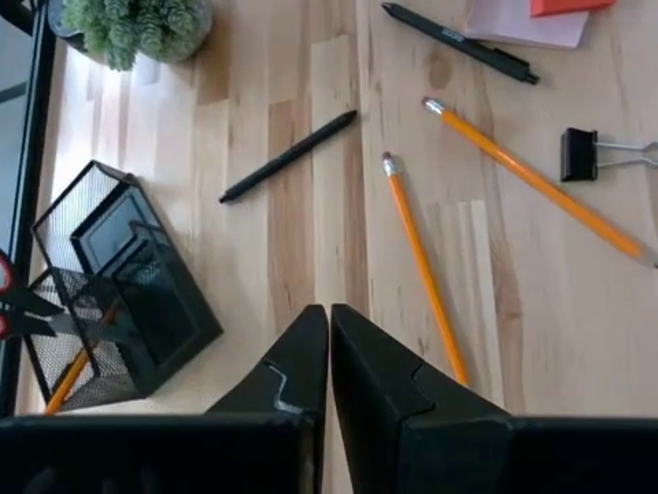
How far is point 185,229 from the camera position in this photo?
16.45 inches

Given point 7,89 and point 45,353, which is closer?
point 45,353

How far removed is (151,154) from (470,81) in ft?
1.03

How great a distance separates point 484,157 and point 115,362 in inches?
12.51

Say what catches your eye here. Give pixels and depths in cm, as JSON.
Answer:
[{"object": "bench", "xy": [266, 83], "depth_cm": 41.4}]

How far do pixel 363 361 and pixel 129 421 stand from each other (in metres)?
0.05

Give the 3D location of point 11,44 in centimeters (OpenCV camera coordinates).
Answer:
(-157.8, -100.8, 208.2)

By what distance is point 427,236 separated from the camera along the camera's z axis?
334 millimetres

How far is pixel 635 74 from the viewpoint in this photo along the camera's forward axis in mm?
303

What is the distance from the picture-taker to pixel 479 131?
334 mm

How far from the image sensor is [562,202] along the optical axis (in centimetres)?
30.2

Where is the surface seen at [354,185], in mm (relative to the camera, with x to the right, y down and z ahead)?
(20, -49, 362)

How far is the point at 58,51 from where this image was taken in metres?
0.55

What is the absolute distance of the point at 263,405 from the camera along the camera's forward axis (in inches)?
2.34

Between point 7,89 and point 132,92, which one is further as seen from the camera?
point 7,89

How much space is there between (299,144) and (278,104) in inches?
2.06

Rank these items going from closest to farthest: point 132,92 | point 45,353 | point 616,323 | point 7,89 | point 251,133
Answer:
point 616,323
point 45,353
point 251,133
point 132,92
point 7,89

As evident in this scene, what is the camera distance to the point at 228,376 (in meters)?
0.37
